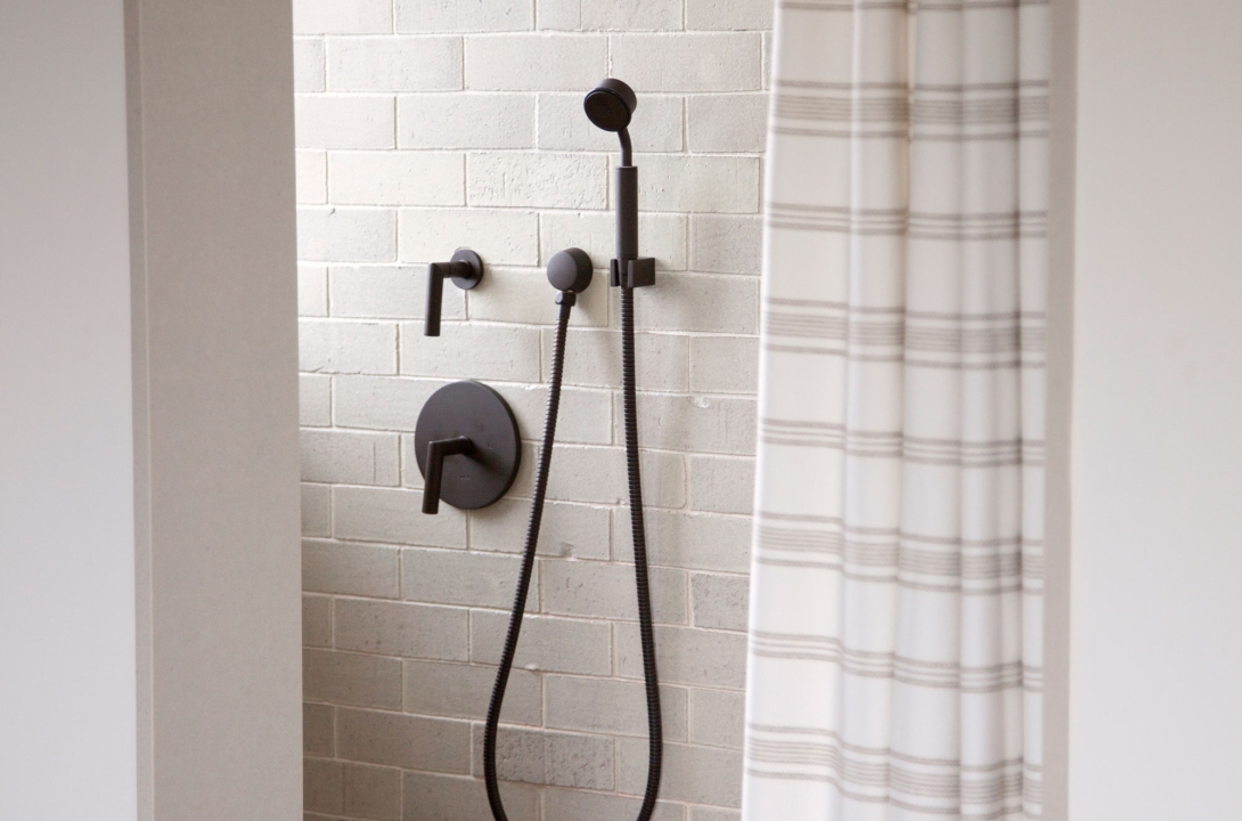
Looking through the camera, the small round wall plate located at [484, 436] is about 2.38 m away.
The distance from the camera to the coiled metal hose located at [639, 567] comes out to 2.29 m.
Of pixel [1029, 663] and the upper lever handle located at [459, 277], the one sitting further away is the upper lever handle located at [459, 277].
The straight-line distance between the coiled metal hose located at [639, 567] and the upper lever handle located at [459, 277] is 0.44 m.
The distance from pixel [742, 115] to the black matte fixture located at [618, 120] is 0.16 m.
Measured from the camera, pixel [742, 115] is 2.23 m away.
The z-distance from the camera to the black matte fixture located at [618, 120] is 2.17 m.
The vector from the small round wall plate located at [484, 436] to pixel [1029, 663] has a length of 0.96 m.
